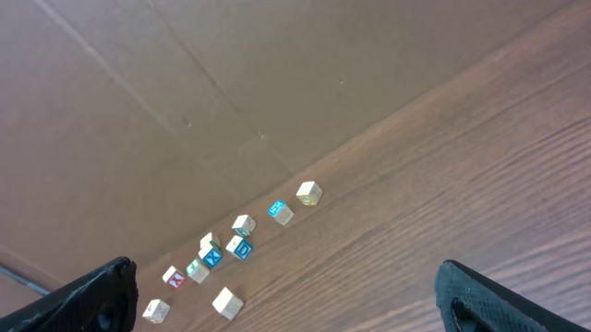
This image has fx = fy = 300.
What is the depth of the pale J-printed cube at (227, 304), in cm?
45.0
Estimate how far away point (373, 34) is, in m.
0.523
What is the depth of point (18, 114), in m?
0.593
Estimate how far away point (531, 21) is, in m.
0.521
